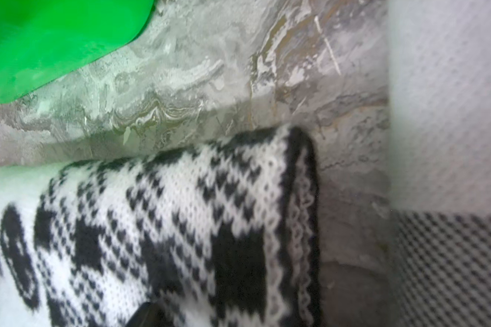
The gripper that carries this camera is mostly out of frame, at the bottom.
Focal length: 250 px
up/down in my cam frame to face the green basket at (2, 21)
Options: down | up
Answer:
up
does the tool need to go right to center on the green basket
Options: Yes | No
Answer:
No
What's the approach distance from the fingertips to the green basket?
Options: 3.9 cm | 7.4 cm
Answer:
7.4 cm
